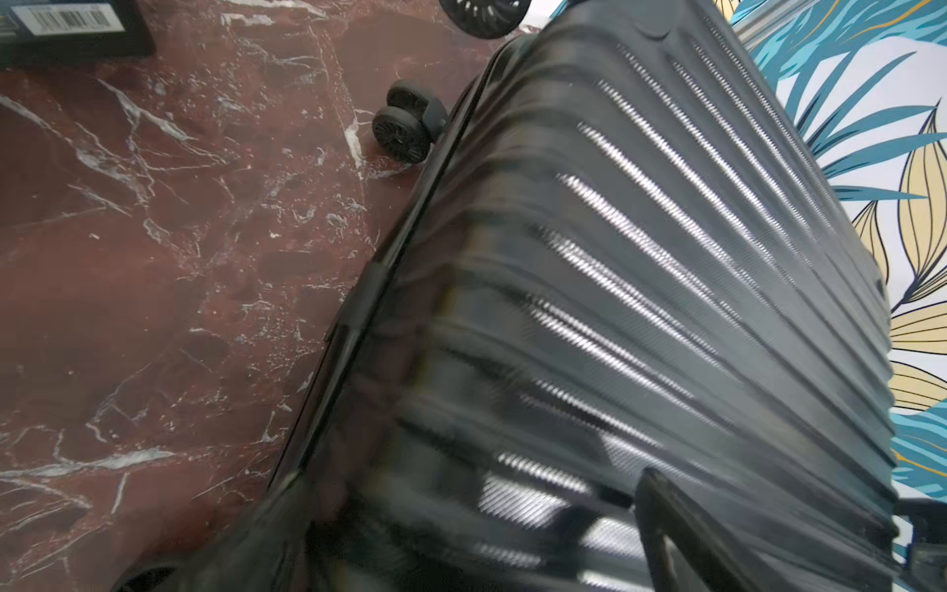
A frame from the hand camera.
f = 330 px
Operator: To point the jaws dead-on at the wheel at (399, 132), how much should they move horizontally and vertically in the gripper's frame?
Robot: Move 0.062 m left and 0.076 m up.
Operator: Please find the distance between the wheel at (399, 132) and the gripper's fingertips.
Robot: 0.267 m away.
